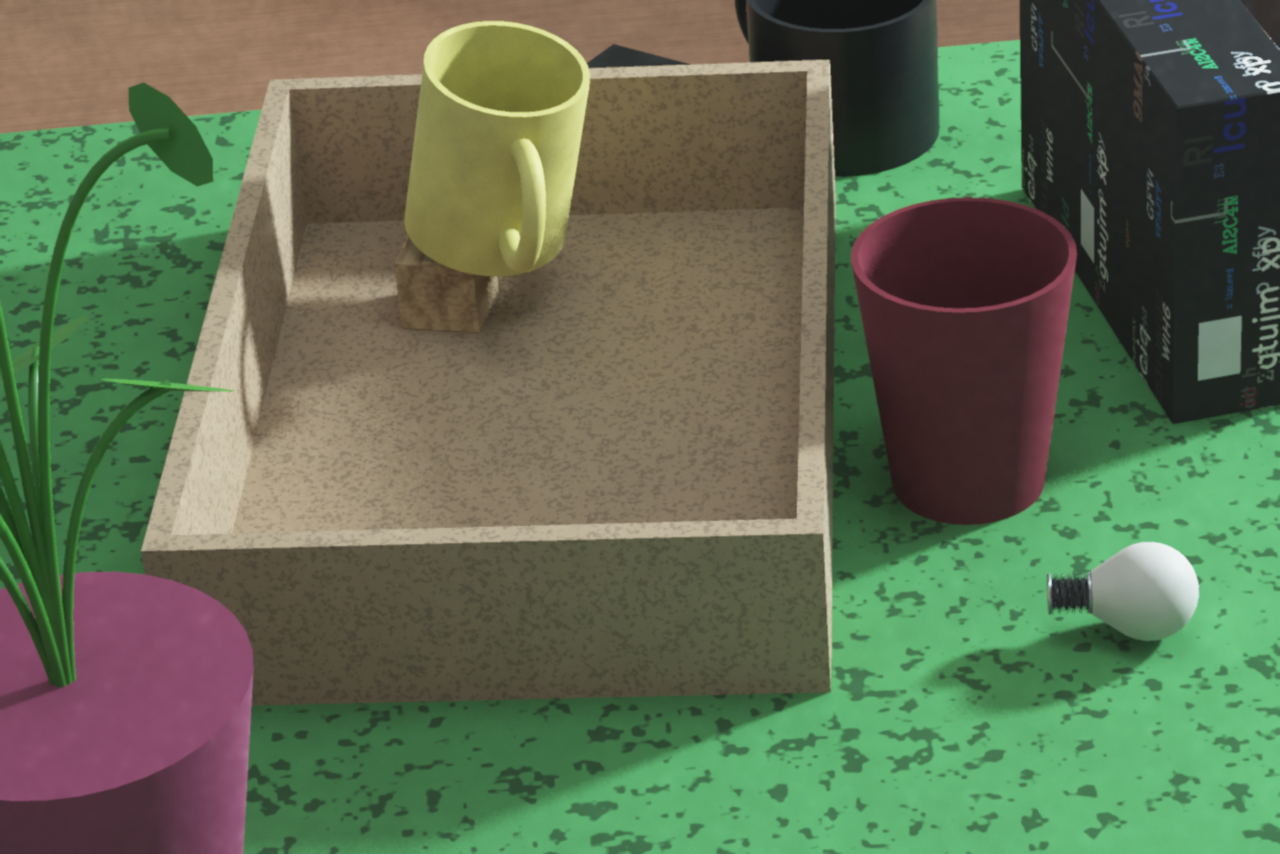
Input: The mug located at (493, 159) is less than 3 m from camera, true?
1) No
2) Yes
Output: 2
Input: The bulb located at (1133, 591) is less than 0.6 m from camera, true?
1) Yes
2) No
Output: 2
Input: The point at (306, 292) is less than 3.6 m from camera, true?
1) No
2) Yes
Output: 2
Input: The cup located at (965, 362) is less than 1 m from camera, true?
1) No
2) Yes
Output: 1
Input: The point at (310, 658) is less than 0.8 m from camera, true?
1) No
2) Yes
Output: 1
Input: The point at (728, 219) is less than 3.6 m from camera, true?
1) Yes
2) No
Output: 1
Input: What distance is there between the point at (298, 271) and the cup located at (965, 362)?
1) 1.9 m
2) 0.4 m
3) 0.8 m
Output: 2
